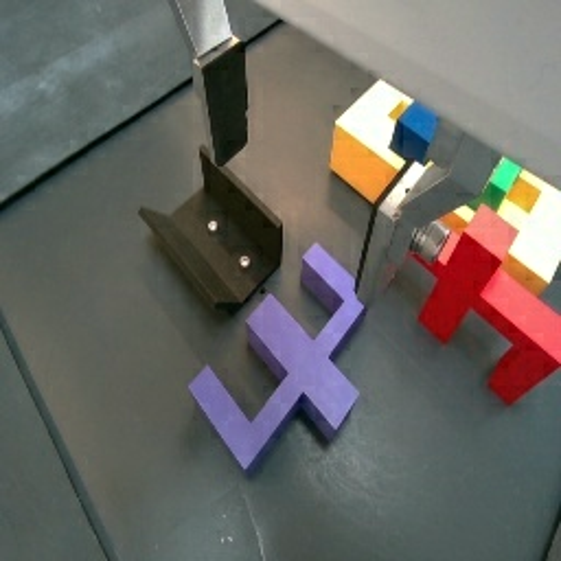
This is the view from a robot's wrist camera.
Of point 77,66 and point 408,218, point 77,66 is lower.
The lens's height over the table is eleven inches.
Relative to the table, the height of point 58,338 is zero inches.
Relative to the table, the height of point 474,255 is four inches.
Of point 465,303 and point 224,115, point 465,303 is lower.
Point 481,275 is three inches above the table.
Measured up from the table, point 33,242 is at zero inches.
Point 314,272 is one inch above the table.
